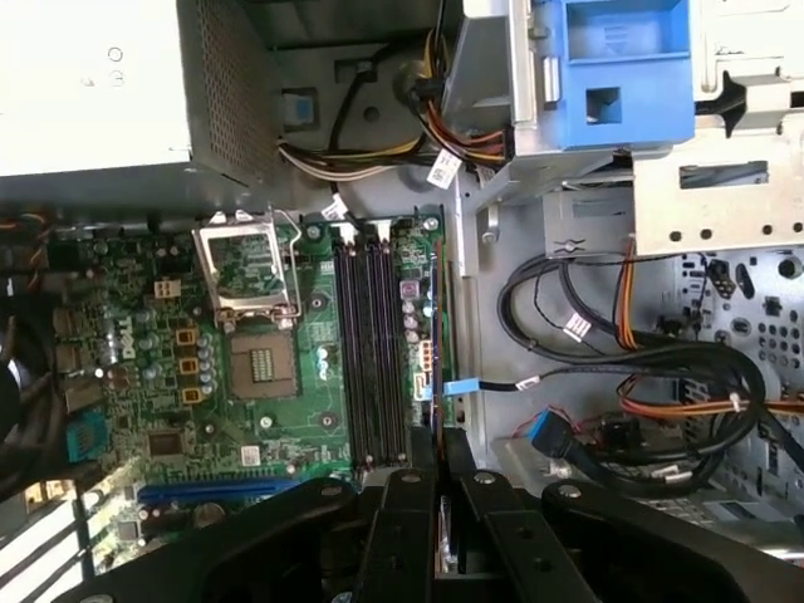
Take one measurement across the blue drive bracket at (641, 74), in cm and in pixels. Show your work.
Actual span ~ 4.2 cm
Edge pixels: (550, 74), (691, 74)
Span in pixels = 691 - 550 = 141 px
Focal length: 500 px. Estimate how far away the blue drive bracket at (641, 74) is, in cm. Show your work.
Depth = focal length * actual span / span in pixels = 500 * 4.2 / 141 = 14.9 cm
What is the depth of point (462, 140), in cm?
27.3
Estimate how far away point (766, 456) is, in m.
0.25
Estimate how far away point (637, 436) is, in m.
0.29
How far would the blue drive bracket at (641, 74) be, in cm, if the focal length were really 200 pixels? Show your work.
Depth = focal length * actual span / span in pixels = 200 * 4.2 / 141 = 6.0 cm
